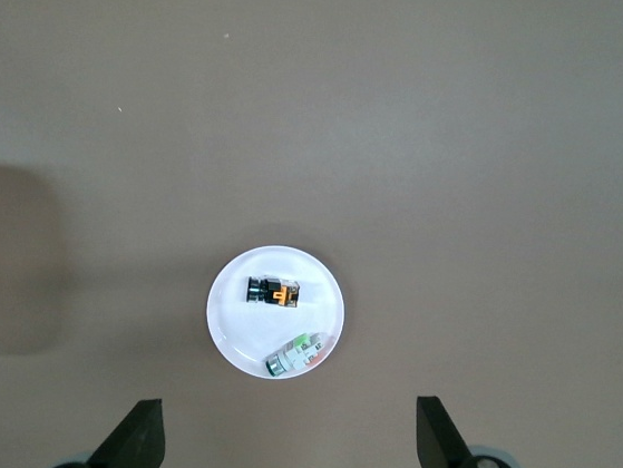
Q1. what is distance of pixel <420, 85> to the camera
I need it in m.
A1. I'd estimate 0.571m.

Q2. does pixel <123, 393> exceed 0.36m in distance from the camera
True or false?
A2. True

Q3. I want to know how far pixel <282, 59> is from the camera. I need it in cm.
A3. Estimated at 56.5cm.

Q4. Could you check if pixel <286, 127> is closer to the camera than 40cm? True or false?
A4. False

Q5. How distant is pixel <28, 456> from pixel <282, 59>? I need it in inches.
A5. 25.9in

